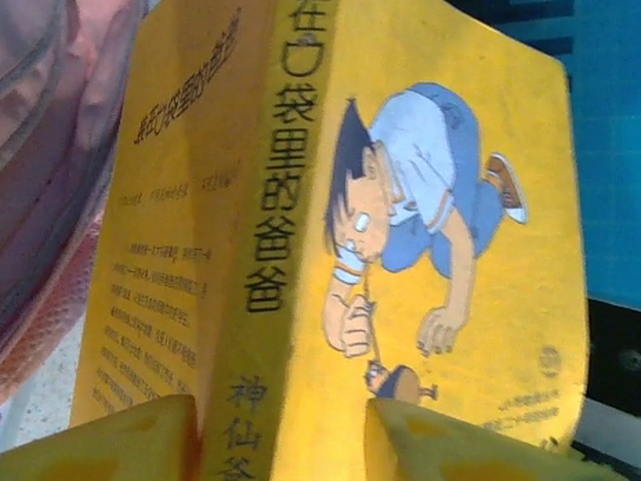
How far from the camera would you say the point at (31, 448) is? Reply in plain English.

From the lens, the point at (31, 448) is about 2.7 inches away.

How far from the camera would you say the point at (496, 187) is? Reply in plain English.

From the lens, the point at (496, 187) is about 6.5 inches away.

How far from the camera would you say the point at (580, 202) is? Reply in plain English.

From the lens, the point at (580, 202) is about 23.9 inches away.

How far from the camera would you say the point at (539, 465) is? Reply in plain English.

From the lens, the point at (539, 465) is about 2.8 inches away.

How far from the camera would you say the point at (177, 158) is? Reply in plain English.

From the lens, the point at (177, 158) is about 4.6 inches away.

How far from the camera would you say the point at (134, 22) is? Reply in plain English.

From the lens, the point at (134, 22) is about 9.7 inches away.

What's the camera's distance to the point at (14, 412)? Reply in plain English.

In camera coordinates, the point at (14, 412) has a depth of 10.3 inches.

